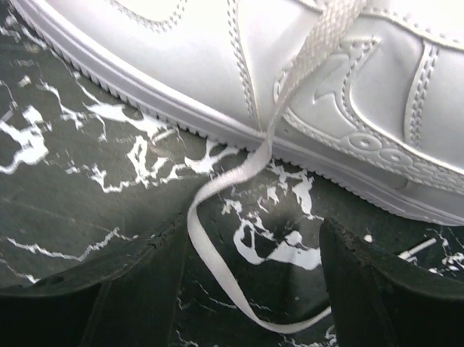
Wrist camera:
whats the distance gripper tips -> the white sneaker
=> 8.4 centimetres.
